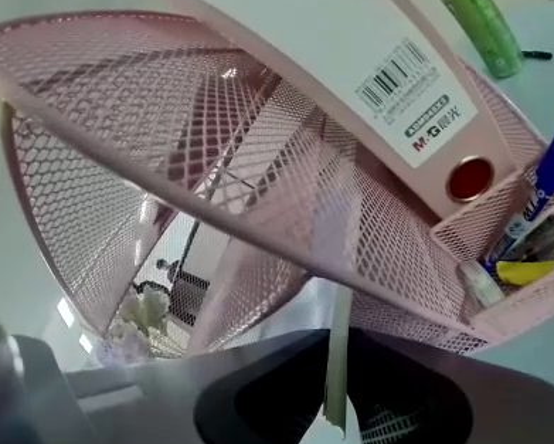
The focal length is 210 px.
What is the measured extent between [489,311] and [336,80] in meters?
0.115

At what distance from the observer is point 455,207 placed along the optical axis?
9.4 cm

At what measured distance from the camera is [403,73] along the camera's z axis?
65mm

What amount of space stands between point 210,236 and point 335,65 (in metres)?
0.723

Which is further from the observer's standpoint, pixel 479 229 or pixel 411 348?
pixel 479 229

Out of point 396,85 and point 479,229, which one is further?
point 479,229

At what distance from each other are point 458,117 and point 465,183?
1.51 inches

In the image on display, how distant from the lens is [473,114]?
0.064 metres

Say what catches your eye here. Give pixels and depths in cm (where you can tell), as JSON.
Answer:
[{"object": "thin pale notebook", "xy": [336, 346], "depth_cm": 9.4}, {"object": "pink mesh desk organizer", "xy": [214, 142]}, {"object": "green can", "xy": [482, 26]}]

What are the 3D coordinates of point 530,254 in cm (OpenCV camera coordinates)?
(15.2, 2.1, 7.1)

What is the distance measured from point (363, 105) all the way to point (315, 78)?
0.074ft

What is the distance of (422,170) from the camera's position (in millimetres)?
88

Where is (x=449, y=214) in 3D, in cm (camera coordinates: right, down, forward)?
(9.9, -0.5, 9.8)

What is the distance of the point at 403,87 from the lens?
6.8cm

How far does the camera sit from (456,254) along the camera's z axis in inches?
4.21

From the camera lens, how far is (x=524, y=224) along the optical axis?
0.064 metres

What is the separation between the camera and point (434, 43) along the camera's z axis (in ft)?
0.176
